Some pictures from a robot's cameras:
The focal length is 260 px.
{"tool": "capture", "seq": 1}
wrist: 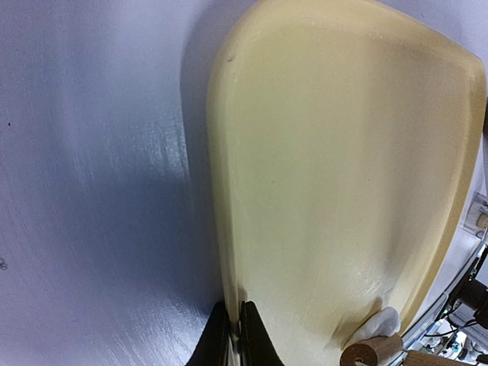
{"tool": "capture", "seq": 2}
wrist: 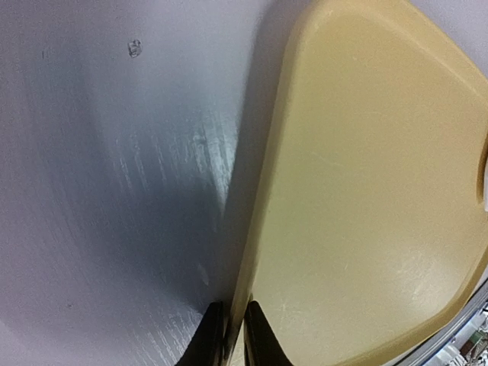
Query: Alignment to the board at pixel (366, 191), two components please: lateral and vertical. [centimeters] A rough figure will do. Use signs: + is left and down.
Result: (-5, -4)
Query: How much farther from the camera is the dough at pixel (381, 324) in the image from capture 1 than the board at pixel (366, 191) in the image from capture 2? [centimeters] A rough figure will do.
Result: 7
